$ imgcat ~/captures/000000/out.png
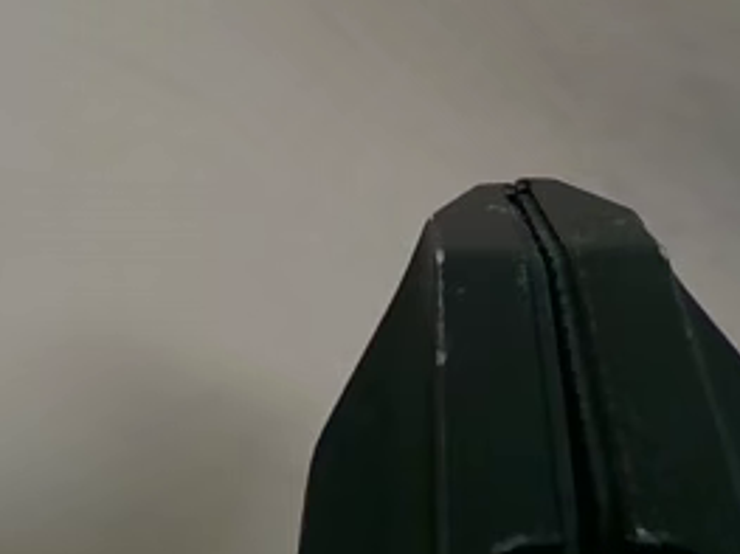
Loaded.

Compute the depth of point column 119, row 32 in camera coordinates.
223 mm
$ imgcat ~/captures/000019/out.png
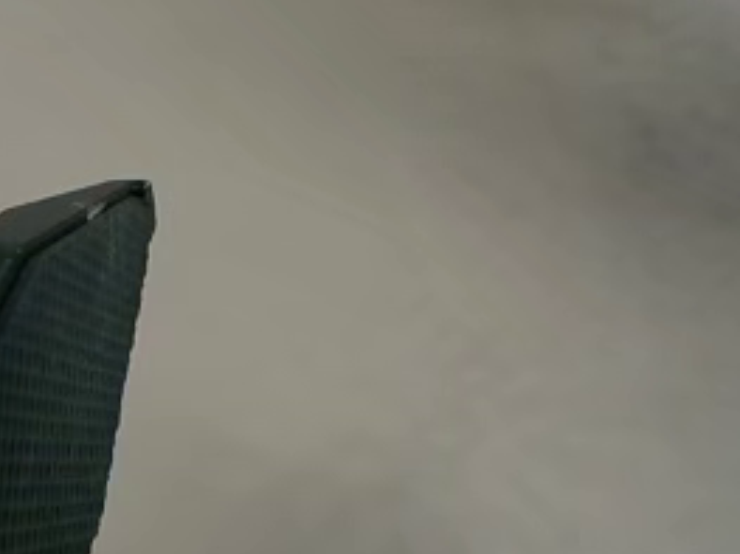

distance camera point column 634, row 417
208 mm
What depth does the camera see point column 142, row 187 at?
104 mm
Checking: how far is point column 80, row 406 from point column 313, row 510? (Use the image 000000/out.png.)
88 mm
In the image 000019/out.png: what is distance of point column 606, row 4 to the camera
371 mm
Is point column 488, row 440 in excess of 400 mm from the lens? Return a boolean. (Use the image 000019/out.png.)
false
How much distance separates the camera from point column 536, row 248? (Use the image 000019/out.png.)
242 mm
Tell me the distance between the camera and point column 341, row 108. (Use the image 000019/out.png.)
269 mm
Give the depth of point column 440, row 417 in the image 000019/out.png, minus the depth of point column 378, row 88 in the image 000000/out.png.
-36 mm
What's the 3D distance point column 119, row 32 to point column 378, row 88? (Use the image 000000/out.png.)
54 mm
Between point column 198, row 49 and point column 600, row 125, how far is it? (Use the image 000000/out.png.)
88 mm
